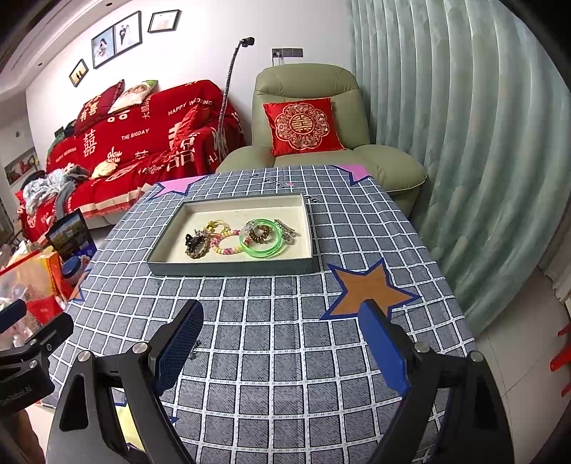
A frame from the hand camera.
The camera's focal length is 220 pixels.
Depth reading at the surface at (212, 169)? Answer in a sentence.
The depth of the surface at (212, 169) is 1069 millimeters.
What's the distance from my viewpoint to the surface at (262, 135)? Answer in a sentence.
In camera coordinates, the surface at (262, 135) has a depth of 1264 millimeters.
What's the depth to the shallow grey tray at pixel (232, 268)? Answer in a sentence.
The picture puts the shallow grey tray at pixel (232, 268) at a depth of 343 millimeters.
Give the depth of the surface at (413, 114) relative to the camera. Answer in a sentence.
The z-distance from the camera to the surface at (413, 114) is 861 millimeters.
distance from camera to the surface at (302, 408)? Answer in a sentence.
The distance between the lens and the surface at (302, 408) is 197 millimeters.
